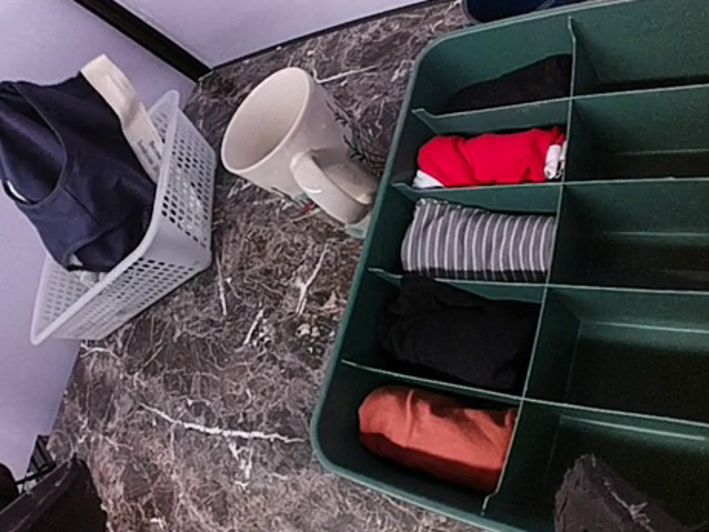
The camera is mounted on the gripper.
The depth of point <522, 472> is 0.252 m.
In this photo, of point <700, 206> and point <106, 411>, the one closer to the camera is point <700, 206>.
Judging by eye, point <482, 409> is 0.297 m from the camera.
